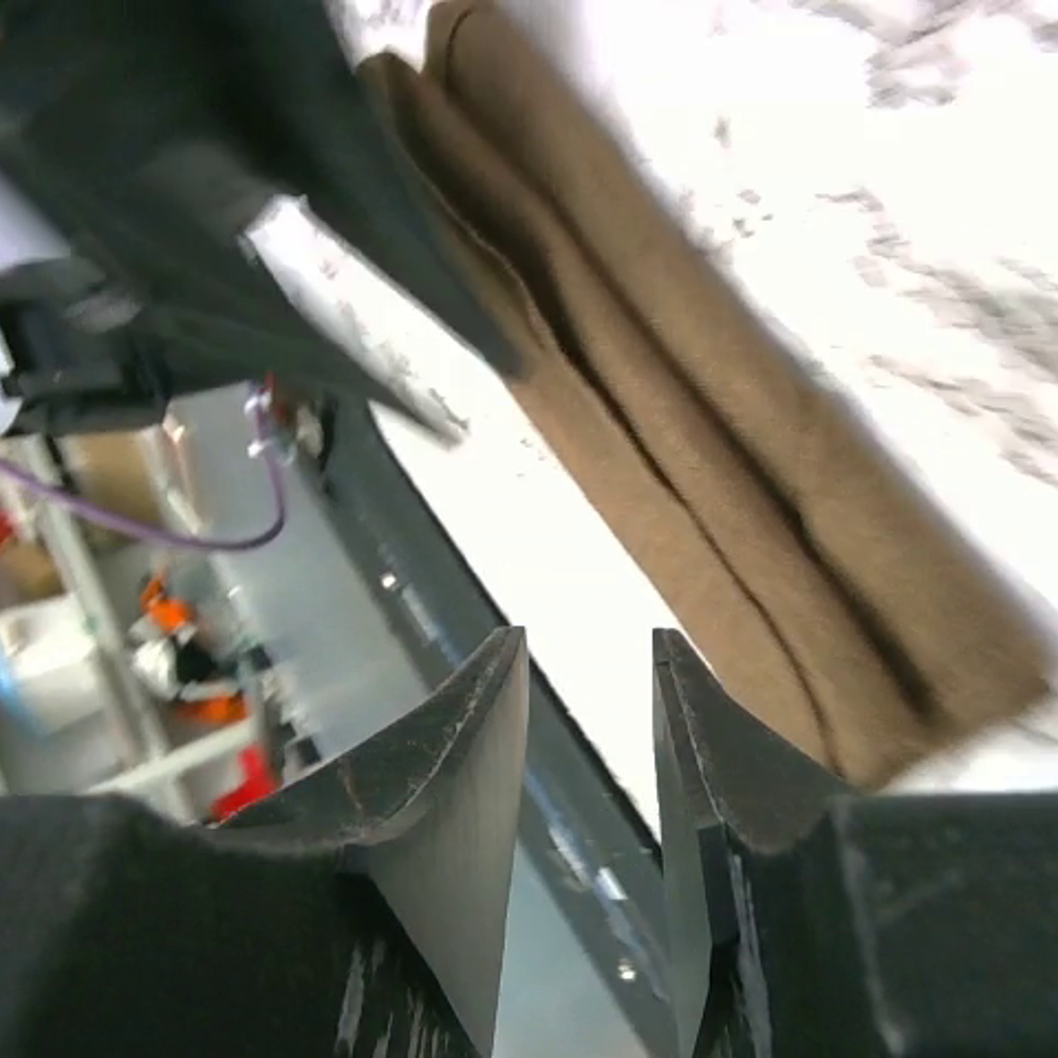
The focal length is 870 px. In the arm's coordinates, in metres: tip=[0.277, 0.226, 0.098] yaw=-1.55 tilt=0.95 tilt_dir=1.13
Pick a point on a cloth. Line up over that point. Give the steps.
Cloth: pixel (840, 607)
Spot straight below the gripper: (830, 531)
Gap right in the picture ≈ 0.008 m
Gap up in the picture ≈ -0.014 m
Picture right, in the arm's axes = (cos(yaw), sin(yaw)) = (cos(-1.55), sin(-1.55)) = (0.021, -1.000)
Picture up, in the arm's axes = (-sin(yaw), cos(yaw)) = (1.000, 0.021)
Move = gap right × picture right + gap up × picture up = 0.008 × (0.021, -1.000) + (-0.014) × (1.000, 0.021) = (-0.014, -0.008) m
Target = tip + move = (0.277, 0.226) + (-0.014, -0.008) = (0.263, 0.218) m
Distance to move = √((-0.014)² + (-0.008)²) = 0.016 m
Already lined up (within 0.02 m)? 0.016 < 0.02, so yes
